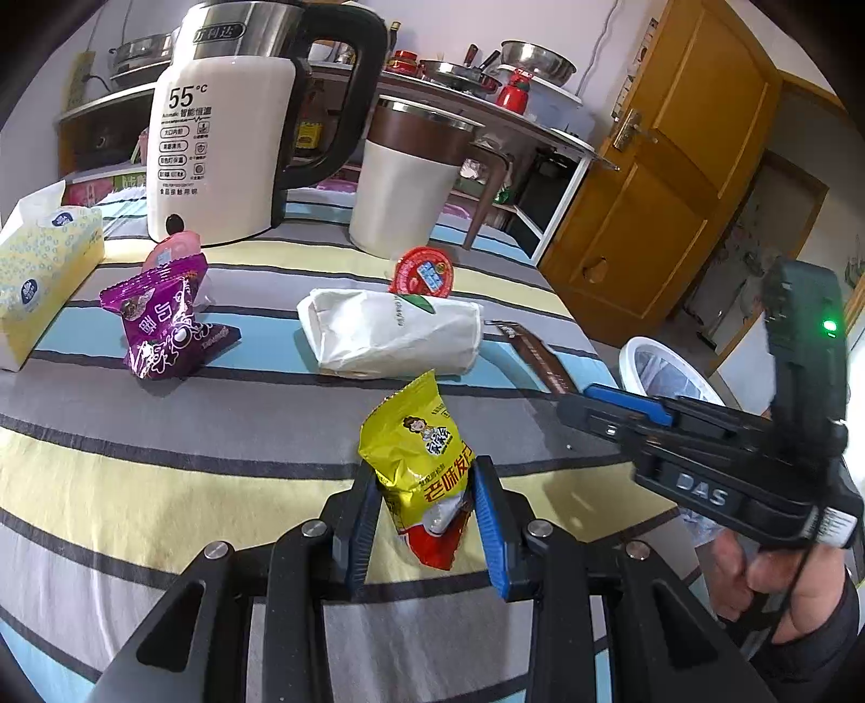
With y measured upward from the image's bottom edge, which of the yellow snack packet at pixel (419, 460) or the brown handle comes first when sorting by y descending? The brown handle.
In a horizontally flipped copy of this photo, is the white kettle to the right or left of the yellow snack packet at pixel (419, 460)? Right.
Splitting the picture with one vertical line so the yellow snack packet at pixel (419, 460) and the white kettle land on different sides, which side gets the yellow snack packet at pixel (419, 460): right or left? Right.
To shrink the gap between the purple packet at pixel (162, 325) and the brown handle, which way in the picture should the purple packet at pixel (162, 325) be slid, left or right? Right.
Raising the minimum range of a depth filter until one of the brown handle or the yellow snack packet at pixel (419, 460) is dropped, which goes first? The yellow snack packet.
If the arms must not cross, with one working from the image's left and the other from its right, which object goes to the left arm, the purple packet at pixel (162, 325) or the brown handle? The purple packet.
